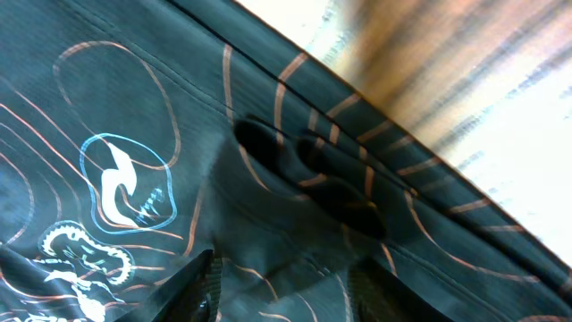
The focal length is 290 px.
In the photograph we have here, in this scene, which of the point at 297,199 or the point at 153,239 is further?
the point at 153,239

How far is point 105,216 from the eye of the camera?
0.12 meters

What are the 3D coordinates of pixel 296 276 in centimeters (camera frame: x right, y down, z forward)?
(0.4, 4.1, 10.1)

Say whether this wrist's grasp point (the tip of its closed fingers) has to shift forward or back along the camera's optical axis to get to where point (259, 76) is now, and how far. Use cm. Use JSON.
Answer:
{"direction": "back", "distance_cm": 2.0}

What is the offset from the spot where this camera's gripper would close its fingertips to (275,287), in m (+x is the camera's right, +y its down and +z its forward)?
(-0.003, 0.012, 0.012)

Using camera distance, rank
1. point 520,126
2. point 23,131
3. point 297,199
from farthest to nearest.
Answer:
point 23,131, point 297,199, point 520,126

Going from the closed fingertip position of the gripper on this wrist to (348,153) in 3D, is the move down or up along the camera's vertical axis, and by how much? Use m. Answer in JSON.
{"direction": "up", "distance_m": 0.037}

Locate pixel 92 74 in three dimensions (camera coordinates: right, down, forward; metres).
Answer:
(-0.058, -0.026, 0.088)

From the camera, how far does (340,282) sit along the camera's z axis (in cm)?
9.8

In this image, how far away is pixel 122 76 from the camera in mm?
85

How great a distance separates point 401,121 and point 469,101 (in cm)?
1.5

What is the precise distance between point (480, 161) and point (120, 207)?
12.3 cm

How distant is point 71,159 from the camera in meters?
0.11

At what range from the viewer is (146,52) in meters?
0.08

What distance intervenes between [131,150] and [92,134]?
1.5 cm

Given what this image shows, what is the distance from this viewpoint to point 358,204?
3.27 inches

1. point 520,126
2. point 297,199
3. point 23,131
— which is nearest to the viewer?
point 520,126

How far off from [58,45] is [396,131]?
0.10 metres

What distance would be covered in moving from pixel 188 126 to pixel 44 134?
6.3 centimetres

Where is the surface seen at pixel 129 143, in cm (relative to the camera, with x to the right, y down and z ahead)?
(-5.3, -0.6, 9.8)

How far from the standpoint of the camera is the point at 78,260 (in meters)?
0.14

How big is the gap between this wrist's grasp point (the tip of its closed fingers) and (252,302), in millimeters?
32

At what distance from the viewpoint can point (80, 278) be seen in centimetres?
15.1

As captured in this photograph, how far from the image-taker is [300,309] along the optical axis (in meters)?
0.11

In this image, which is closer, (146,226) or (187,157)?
(187,157)

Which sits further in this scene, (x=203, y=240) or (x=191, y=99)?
(x=203, y=240)

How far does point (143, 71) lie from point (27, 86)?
4.9 cm
